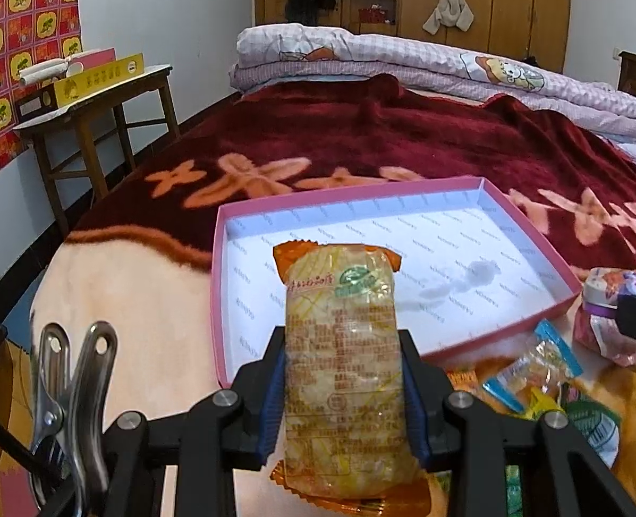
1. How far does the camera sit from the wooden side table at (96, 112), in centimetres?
82.4
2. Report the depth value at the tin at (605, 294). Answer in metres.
0.168
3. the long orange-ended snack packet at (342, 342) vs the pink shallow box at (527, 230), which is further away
pink shallow box
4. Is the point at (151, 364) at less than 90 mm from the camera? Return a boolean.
false
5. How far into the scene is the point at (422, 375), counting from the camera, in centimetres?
8.8
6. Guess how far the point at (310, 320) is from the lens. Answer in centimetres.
10.7
